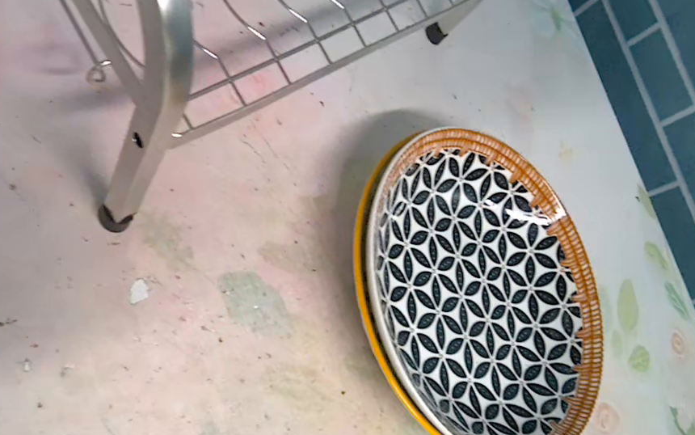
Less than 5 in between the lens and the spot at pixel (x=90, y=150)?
no
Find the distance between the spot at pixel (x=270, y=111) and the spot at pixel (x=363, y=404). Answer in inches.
About 7.0 in apart.
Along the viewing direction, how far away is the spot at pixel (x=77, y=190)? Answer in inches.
Approximately 10.1 in.
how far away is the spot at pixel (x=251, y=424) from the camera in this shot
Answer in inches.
Close to 10.8 in.
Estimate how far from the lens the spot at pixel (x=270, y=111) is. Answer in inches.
Close to 13.5 in.
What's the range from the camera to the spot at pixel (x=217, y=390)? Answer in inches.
Somewhere near 10.6 in.
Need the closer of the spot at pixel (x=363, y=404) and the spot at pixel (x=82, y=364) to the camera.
Should be the spot at pixel (x=82, y=364).
